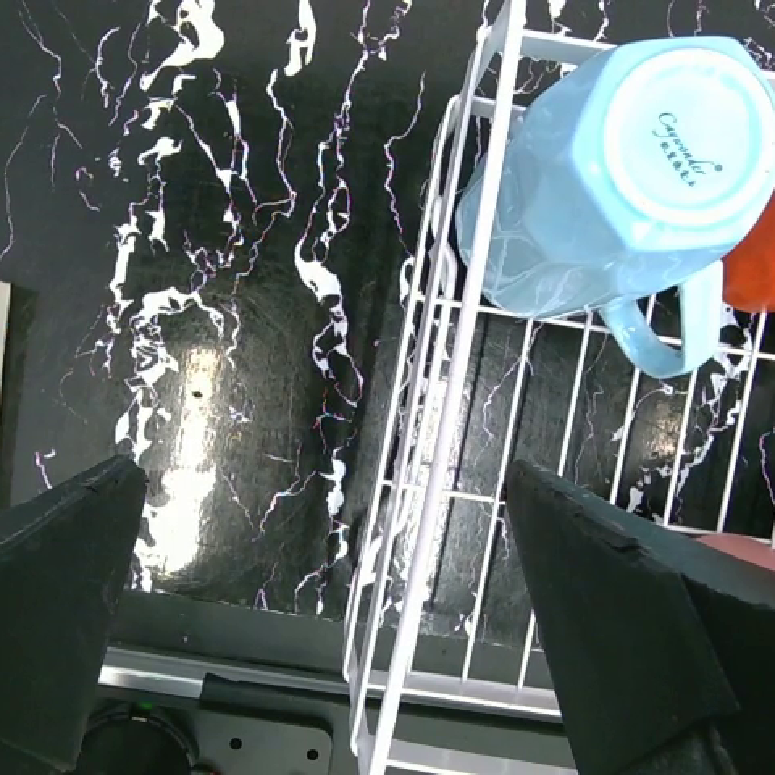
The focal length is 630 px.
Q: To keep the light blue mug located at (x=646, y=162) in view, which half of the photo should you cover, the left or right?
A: left
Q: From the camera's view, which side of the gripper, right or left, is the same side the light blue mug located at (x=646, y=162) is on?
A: right
